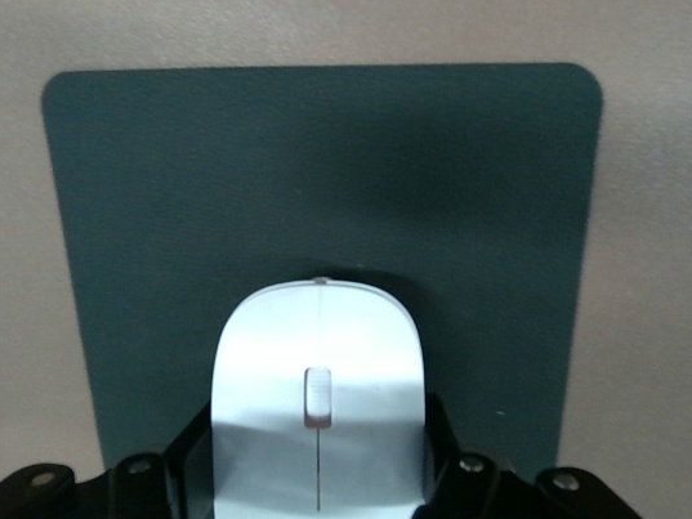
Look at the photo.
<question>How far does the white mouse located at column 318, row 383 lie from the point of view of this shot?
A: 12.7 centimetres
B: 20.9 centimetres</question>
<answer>A</answer>
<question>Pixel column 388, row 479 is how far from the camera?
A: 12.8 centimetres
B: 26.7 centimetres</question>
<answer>A</answer>
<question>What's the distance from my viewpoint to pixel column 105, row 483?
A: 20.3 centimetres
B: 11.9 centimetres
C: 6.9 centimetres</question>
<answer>B</answer>
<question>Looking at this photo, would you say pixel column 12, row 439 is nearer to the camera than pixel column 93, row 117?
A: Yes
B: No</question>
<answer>B</answer>
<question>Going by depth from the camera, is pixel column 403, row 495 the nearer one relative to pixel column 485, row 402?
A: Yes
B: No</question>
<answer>A</answer>
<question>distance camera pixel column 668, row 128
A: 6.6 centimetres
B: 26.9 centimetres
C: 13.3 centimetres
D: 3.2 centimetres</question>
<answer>C</answer>
